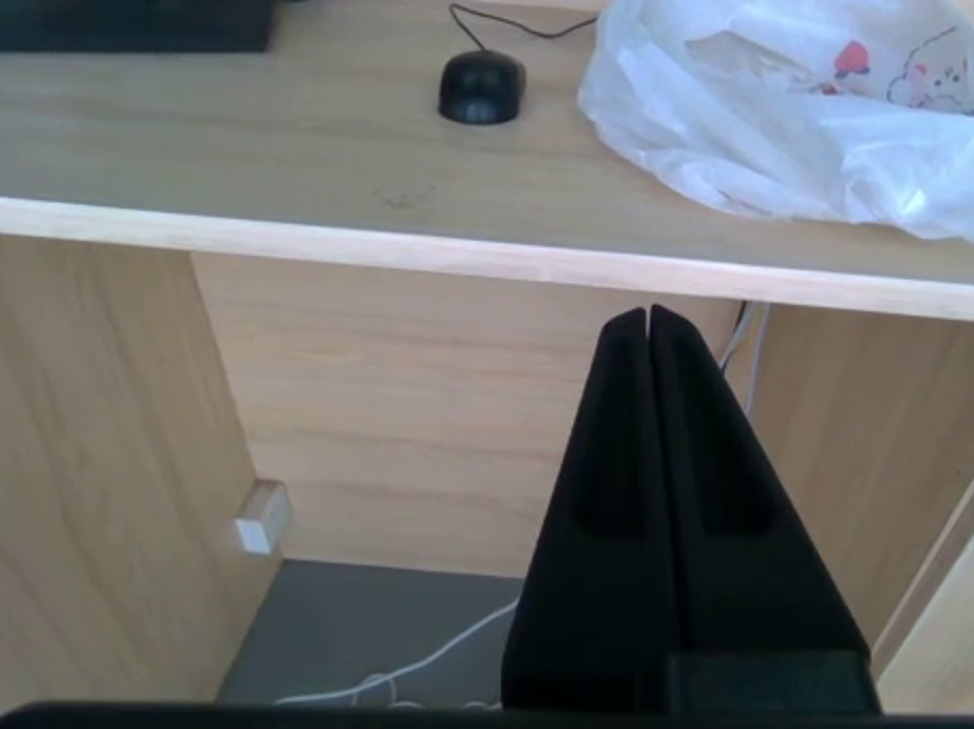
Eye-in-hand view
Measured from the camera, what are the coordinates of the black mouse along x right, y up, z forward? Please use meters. (-0.058, 0.177, 0.425)
